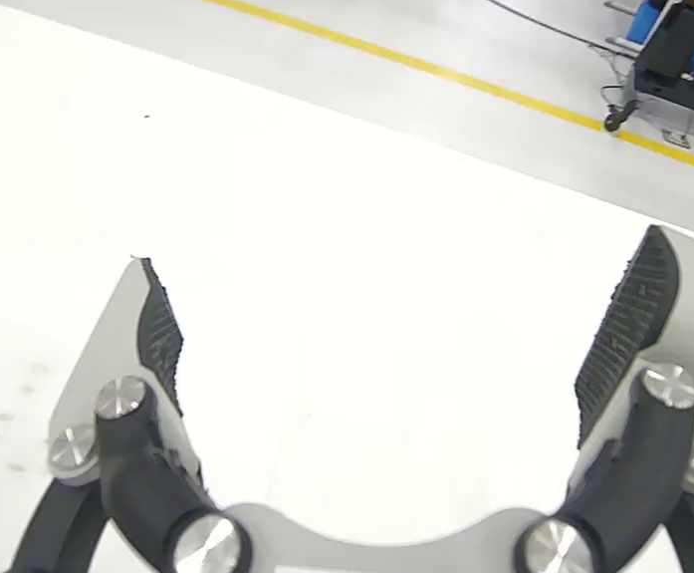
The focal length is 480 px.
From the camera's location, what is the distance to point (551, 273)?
38.3 centimetres

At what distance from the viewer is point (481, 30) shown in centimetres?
230.3

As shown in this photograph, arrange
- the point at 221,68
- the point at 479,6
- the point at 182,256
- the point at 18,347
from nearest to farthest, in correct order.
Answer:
the point at 18,347
the point at 182,256
the point at 221,68
the point at 479,6

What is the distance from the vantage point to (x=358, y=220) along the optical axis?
38.5 cm

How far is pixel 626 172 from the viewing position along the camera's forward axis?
1730mm

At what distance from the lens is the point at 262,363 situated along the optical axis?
30.4 centimetres

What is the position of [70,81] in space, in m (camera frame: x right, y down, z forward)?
(-0.258, -0.192, 0.431)

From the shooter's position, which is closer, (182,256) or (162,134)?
(182,256)

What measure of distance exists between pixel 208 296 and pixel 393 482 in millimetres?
164

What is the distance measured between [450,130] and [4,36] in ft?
5.056

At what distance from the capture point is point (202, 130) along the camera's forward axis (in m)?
0.420

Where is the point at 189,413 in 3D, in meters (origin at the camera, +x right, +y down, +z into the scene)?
(-0.086, 0.071, 0.280)

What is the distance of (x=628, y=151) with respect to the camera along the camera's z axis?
71.91 inches

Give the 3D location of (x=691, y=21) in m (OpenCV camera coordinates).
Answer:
(1.397, -1.058, 1.680)

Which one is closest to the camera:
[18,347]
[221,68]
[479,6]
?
[18,347]

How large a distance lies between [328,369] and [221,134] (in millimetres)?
242

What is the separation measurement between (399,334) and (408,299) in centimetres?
3.0

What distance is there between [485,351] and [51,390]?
27.0 centimetres

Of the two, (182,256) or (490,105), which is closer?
(182,256)

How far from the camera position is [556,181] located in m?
1.637

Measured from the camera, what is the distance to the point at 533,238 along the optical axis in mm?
403

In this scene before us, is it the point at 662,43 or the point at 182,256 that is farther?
the point at 662,43

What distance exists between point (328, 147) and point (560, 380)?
0.898ft
